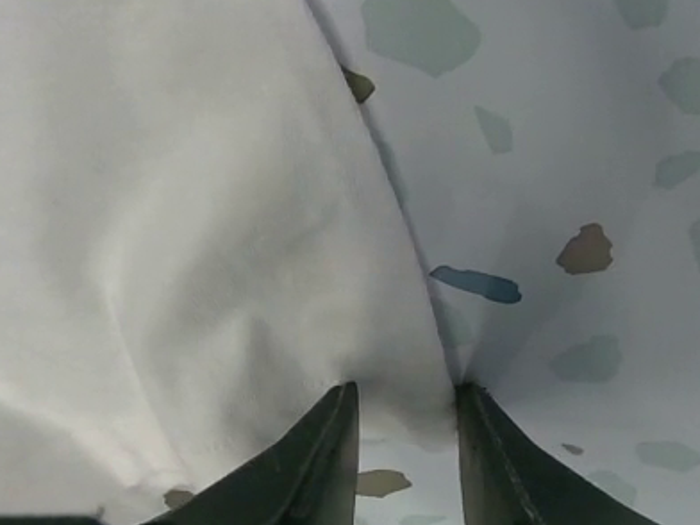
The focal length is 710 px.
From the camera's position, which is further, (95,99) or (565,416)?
(565,416)

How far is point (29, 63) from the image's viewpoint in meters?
0.113

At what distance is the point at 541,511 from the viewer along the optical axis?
0.258 feet

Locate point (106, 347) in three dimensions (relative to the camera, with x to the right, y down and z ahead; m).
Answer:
(-0.053, 0.019, 0.158)

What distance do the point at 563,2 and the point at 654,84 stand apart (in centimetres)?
1.6

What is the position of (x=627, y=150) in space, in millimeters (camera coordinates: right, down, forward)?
(39, -16, 97)

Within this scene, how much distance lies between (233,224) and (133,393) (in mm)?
65

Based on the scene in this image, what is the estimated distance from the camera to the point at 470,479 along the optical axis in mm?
123

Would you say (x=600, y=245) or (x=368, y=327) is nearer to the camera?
(x=600, y=245)

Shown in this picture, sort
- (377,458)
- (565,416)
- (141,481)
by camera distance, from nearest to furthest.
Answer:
(565,416) → (377,458) → (141,481)

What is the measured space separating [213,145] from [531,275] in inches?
2.21

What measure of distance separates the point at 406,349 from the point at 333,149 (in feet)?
0.148

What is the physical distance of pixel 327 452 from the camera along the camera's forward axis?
0.339 feet

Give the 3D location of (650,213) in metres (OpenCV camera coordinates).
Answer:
(0.045, -0.007, 0.103)

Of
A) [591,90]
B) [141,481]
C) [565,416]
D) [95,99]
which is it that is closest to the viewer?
[591,90]

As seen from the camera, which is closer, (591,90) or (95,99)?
(591,90)

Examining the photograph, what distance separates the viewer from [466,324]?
13.0 centimetres

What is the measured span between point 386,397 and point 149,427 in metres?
0.065

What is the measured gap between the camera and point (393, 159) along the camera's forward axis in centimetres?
10.9

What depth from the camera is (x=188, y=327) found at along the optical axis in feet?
0.469

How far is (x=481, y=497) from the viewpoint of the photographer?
0.337ft

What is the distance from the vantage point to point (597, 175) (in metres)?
0.102
